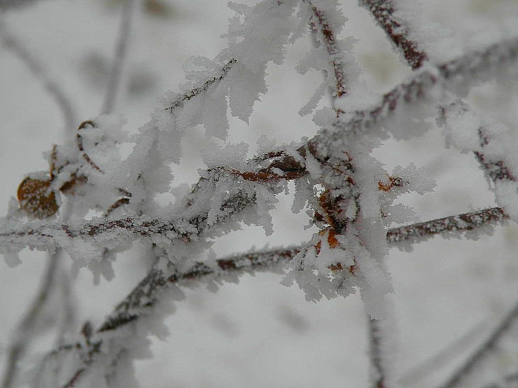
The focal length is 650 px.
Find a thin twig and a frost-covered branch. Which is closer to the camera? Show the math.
Thin twig: at (201, 86), depth ≈ 13.2 cm
Frost-covered branch: at (282, 257), depth ≈ 15.4 cm
Comparison: 13.2 < 15.4
Closer to the camera: thin twig
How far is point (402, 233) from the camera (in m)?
0.143
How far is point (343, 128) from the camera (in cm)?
10.7
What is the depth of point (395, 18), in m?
0.113
